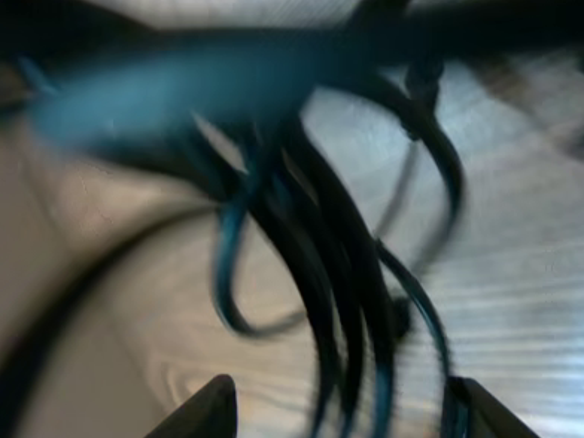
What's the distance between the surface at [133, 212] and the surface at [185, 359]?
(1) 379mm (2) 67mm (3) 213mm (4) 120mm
3
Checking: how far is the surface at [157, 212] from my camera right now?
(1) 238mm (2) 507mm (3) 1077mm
2
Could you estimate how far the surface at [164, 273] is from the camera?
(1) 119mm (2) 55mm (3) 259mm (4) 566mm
4
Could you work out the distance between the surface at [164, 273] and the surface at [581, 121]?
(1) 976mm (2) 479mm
2
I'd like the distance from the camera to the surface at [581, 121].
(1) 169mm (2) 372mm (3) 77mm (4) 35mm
1
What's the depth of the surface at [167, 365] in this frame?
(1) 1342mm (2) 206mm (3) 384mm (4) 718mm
4
